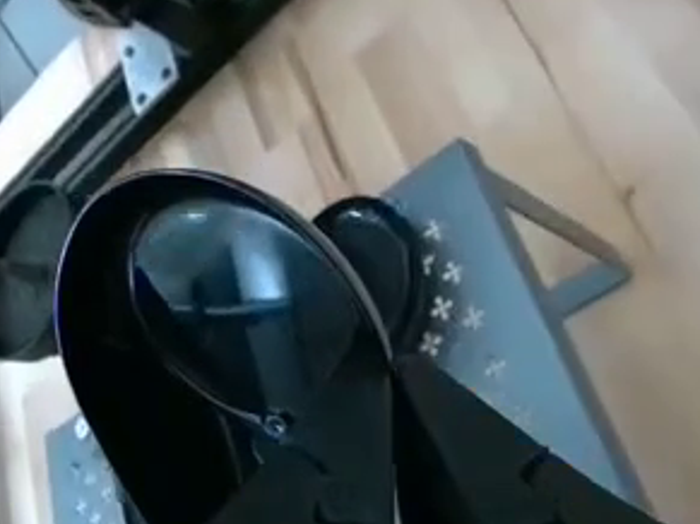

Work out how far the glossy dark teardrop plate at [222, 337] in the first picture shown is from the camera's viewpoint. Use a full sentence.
The estimated depth of the glossy dark teardrop plate at [222, 337] in the first picture shown from the camera is 134 mm.
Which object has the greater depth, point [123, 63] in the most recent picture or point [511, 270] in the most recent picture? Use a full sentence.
Of point [123, 63] in the most recent picture and point [511, 270] in the most recent picture, the camera is farther from point [123, 63] in the most recent picture.
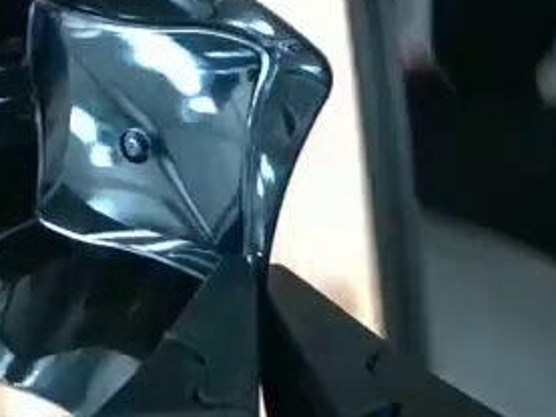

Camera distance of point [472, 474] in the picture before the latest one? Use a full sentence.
The distance between the camera and point [472, 474] in the picture before the latest one comes out to 71 mm.
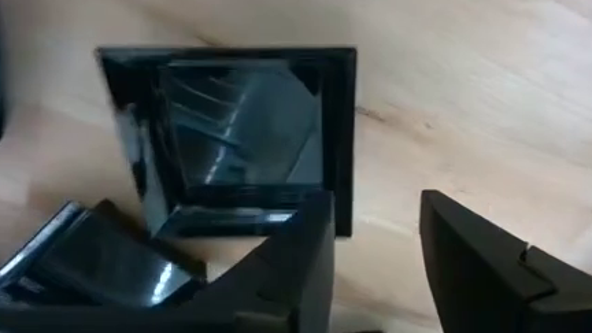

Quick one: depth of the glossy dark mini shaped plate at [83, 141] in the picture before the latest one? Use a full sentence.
The distance between the lens and the glossy dark mini shaped plate at [83, 141] in the picture before the latest one is 135 mm.
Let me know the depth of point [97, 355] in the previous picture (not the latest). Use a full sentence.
From where the picture was taken, point [97, 355] in the previous picture (not the latest) is about 132 mm away.
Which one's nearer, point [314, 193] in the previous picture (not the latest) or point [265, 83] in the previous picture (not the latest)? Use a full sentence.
Comparing point [314, 193] in the previous picture (not the latest) and point [265, 83] in the previous picture (not the latest), the smaller distance from the camera belongs to point [265, 83] in the previous picture (not the latest).
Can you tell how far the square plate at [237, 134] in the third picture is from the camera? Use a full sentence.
Looking through the camera, the square plate at [237, 134] in the third picture is about 132 mm away.
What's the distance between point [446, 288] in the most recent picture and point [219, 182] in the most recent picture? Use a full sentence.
Point [219, 182] in the most recent picture lies at a distance from point [446, 288] in the most recent picture of about 79 mm.
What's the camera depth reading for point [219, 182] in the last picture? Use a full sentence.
The distance from the camera to point [219, 182] in the last picture is 143 mm.
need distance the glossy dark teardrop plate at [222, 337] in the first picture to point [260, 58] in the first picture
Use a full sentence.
The direct distance between the glossy dark teardrop plate at [222, 337] in the first picture and point [260, 58] in the first picture works out to 468 mm.
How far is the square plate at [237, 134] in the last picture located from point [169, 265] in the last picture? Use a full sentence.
Measured in 3D, the distance from the square plate at [237, 134] in the last picture to point [169, 265] in the last picture is 59 mm.
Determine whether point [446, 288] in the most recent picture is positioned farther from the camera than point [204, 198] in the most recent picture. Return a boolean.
False
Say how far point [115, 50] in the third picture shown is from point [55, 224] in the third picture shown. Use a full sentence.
Taking depth into account, point [115, 50] in the third picture shown and point [55, 224] in the third picture shown are 69 mm apart.
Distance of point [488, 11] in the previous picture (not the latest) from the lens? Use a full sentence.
Point [488, 11] in the previous picture (not the latest) has a depth from the camera of 357 mm.
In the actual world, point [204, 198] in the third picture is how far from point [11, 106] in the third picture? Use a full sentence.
The real-world distance between point [204, 198] in the third picture and point [11, 106] in the third picture is approximately 62 mm.
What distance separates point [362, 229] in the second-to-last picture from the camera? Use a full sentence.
The distance from the camera to point [362, 229] in the second-to-last picture is 334 mm.
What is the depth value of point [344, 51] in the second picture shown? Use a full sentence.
From the look of it, point [344, 51] in the second picture shown is 341 mm from the camera.
